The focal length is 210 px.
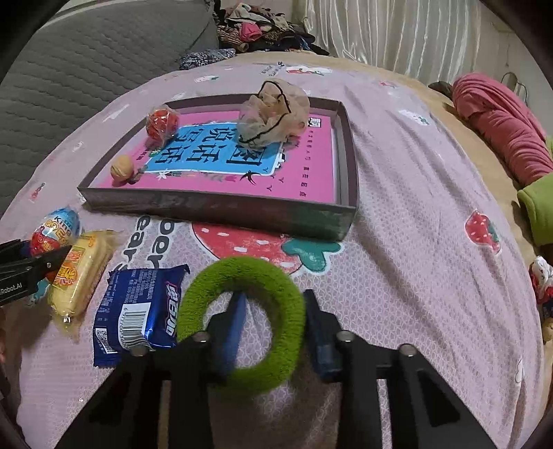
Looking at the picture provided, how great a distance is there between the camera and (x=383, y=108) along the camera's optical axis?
12.19 inches

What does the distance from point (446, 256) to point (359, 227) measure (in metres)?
0.086

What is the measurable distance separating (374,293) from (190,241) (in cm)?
14.0

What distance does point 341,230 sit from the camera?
15.0cm

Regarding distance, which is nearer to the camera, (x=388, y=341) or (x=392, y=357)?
(x=392, y=357)

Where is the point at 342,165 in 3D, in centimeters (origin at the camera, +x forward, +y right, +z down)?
(19.5, 6.8, -7.6)

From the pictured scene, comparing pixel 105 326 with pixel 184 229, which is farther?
pixel 184 229

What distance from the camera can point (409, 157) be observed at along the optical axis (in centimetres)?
22.1

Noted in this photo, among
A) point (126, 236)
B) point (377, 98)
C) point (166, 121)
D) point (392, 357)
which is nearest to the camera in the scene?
point (392, 357)

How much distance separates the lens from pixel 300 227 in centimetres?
15.4

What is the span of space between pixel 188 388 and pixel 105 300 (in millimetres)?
97

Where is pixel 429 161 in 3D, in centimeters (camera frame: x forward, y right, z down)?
(21.9, 21.3, -11.0)

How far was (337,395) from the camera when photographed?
3.46 inches

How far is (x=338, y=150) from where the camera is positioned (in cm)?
21.6

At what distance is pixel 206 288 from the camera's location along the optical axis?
0.115m

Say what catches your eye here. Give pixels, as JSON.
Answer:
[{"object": "green fuzzy ring", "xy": [242, 321]}, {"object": "grey headboard", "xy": [86, 69]}]

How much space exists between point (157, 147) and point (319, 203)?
0.247m

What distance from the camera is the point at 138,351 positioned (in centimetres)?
6.3
